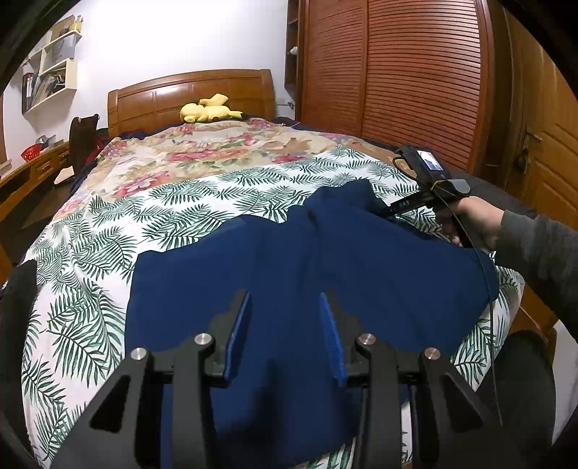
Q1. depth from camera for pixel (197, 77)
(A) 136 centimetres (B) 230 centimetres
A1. (A)

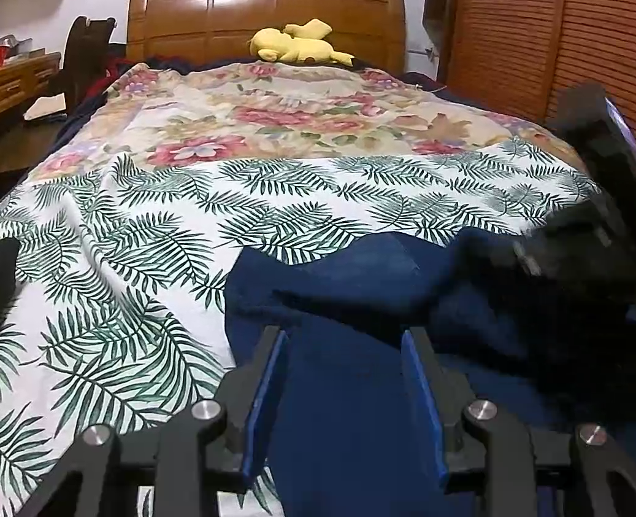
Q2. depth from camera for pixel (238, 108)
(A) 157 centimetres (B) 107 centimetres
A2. (B)

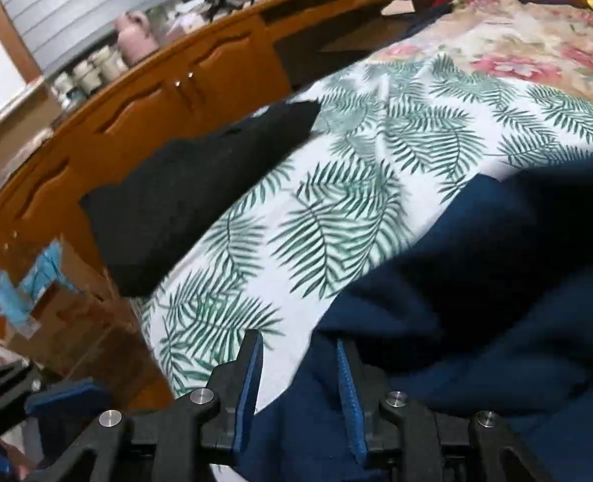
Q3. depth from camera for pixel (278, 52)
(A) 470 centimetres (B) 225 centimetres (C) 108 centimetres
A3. (C)

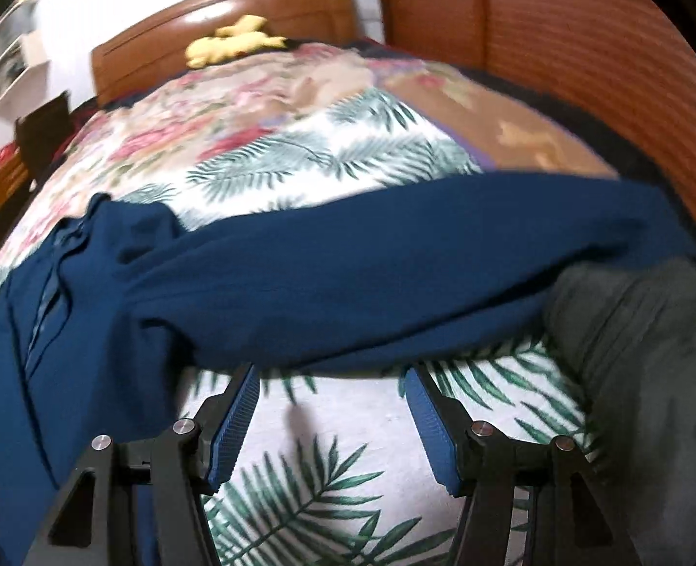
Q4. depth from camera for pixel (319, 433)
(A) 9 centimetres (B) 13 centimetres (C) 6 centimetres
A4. (B)

